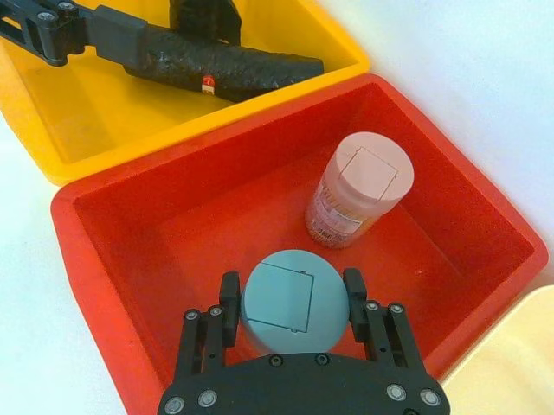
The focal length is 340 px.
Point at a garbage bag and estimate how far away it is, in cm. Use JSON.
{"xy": [226, 64], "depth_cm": 27.9}
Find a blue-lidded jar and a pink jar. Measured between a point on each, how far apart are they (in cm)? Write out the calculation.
Blue-lidded jar: at (290, 298), depth ≈ 15.3 cm
Pink jar: at (357, 190), depth ≈ 19.1 cm
Offset across the image ≈ 6.4 cm
Depth offset = 19.1 - 15.3 = 3.8 cm
Distance = √(offset across the image² + depth offset²) = √(6.4² + 3.8²) = 7.4 cm
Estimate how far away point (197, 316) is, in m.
0.139
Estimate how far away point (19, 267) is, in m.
0.213
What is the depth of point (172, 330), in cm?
21.3
